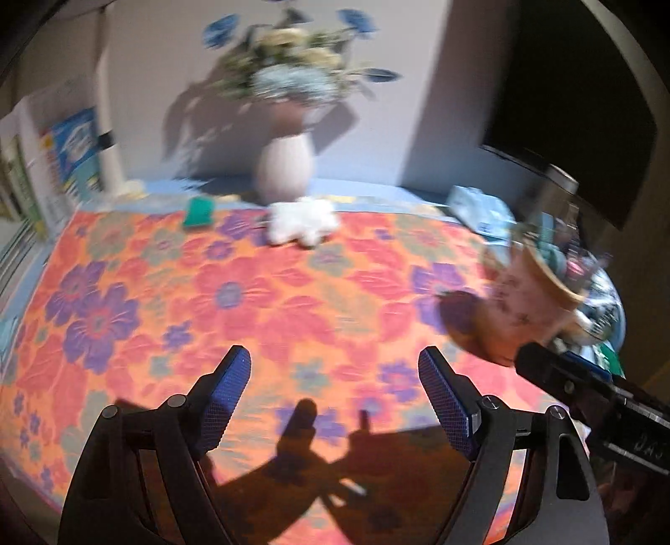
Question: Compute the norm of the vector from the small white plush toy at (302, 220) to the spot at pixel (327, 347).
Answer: The segment joining the small white plush toy at (302, 220) and the spot at pixel (327, 347) has a length of 160 mm.

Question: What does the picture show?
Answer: A robot gripper is open over a table with a bright floral cloth, with a small green object, a white soft-looking object and a vase of flowers toward the back.

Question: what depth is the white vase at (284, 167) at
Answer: The camera is separated from the white vase at (284, 167) by 329 mm.

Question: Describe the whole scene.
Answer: Two black gripper fingers reach over a table covered in an orange, pink and purple floral cloth, casting a dark shadow on it. A small green object and a white soft-looking object lie near the back, in front of a pale vase of blue and cream flowers. Books stand on the left, and a patterned container full of items sits on the right below a dark screen.

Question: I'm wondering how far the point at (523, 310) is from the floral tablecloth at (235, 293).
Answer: Going straight from the floral tablecloth at (235, 293) to the point at (523, 310) covers 290 mm.

